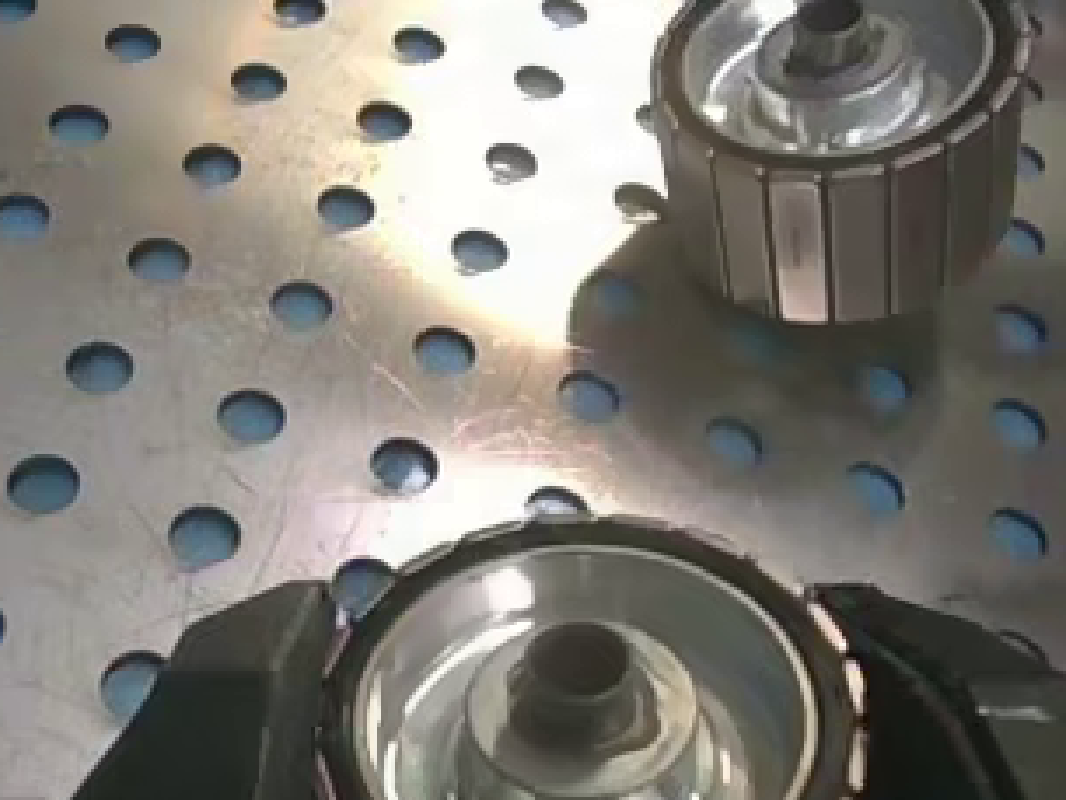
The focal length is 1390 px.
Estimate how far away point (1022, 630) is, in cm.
13.0
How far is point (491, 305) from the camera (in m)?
0.144
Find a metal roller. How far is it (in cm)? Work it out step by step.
Location: (837, 85)
Opposite edges: (658, 132), (1018, 132)
Span in pixels = 1018 - 658 = 360 px
True span ≈ 3.4 cm
Distance from the camera = focal length * true span / span in pixels = 1390 * 3.4 / 360 = 13.1 cm
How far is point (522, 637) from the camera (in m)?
0.099
